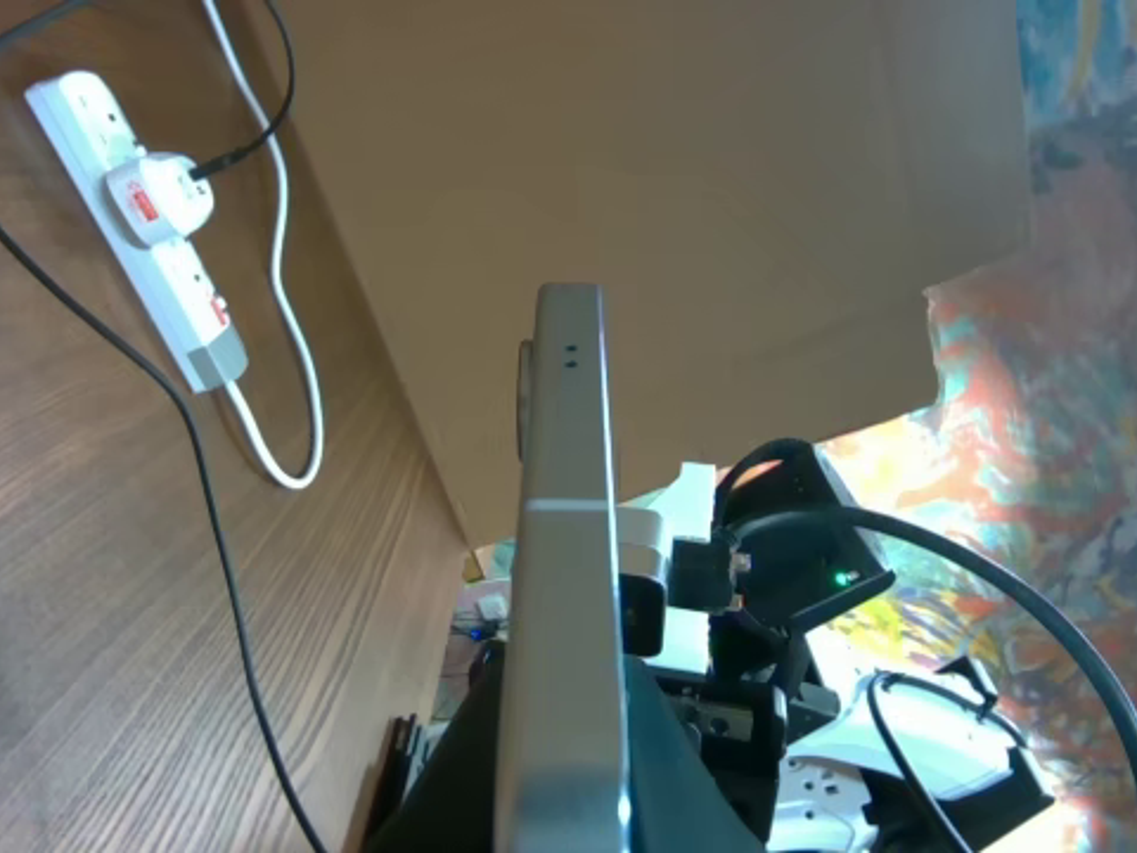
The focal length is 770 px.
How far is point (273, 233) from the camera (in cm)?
71.2
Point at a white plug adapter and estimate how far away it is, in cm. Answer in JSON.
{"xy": [164, 202], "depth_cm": 45.0}
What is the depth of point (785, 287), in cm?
92.5
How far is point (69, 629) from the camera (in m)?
0.361
